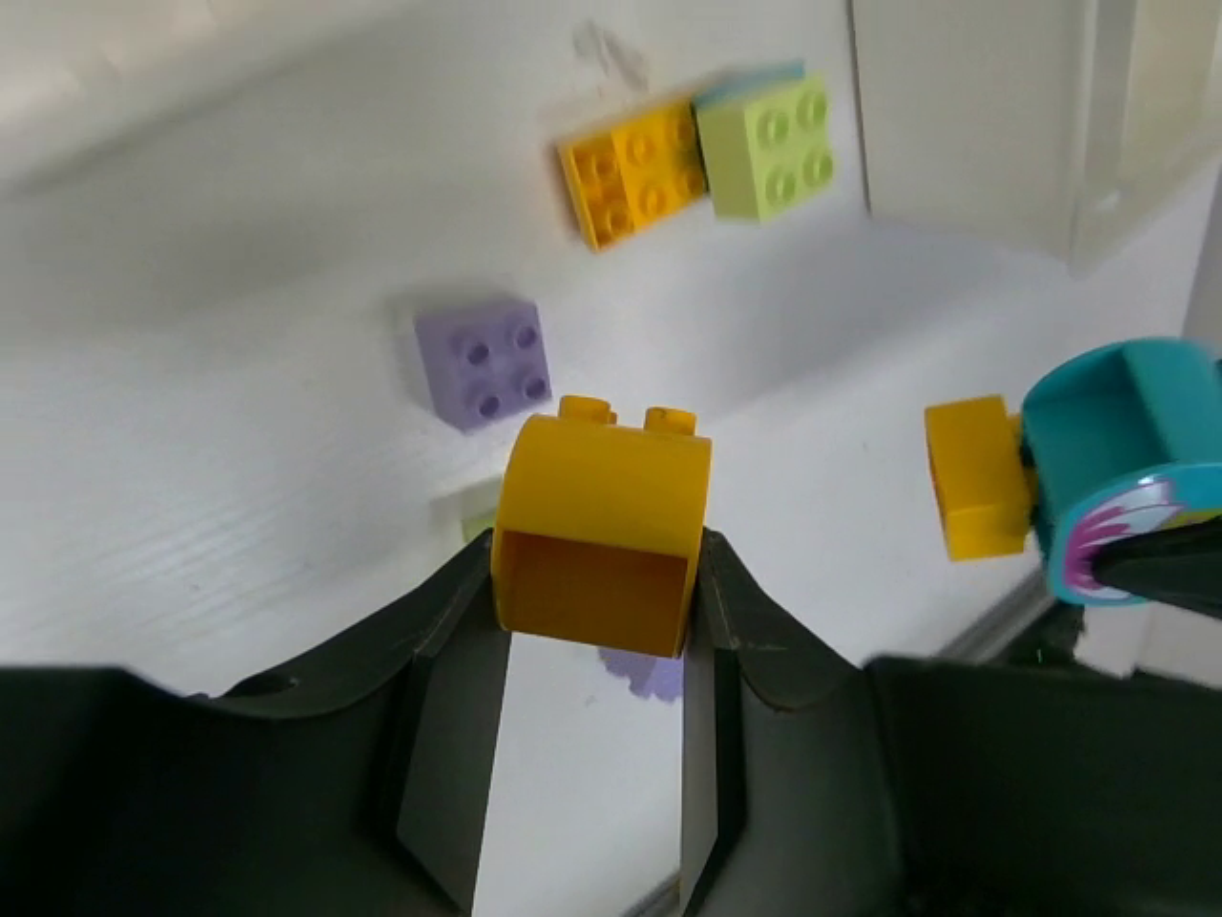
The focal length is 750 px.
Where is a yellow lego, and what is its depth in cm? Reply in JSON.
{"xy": [600, 516], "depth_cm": 11.5}
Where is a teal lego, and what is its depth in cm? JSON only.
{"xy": [1121, 425], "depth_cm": 15.1}
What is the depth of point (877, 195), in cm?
31.4
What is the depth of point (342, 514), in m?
0.22
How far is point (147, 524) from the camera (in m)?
0.19
